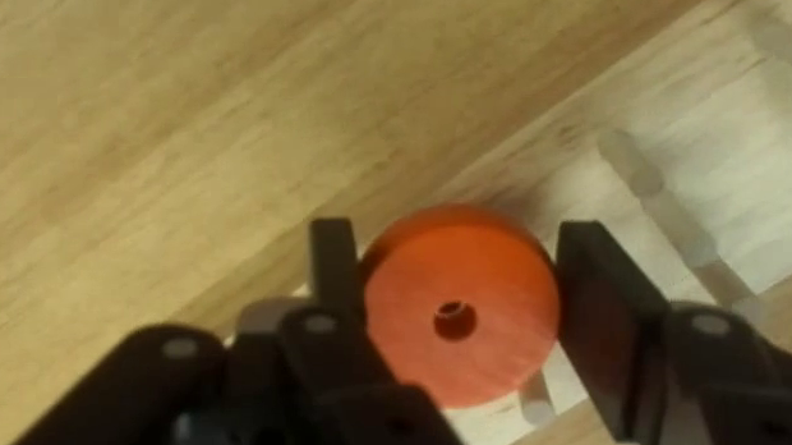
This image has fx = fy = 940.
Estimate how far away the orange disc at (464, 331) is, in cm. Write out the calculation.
Actual size ≈ 3.6 cm
Opposite edges: (450, 205), (473, 407)
Size in pixels = √((473 - 450)² + (407 - 205)²) = 203 px
Depth = focal length × actual size / size in pixels = 940 × 3.6 / 203 = 16.7 cm
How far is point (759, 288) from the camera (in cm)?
18.4
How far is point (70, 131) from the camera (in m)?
0.207
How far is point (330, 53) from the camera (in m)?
0.195
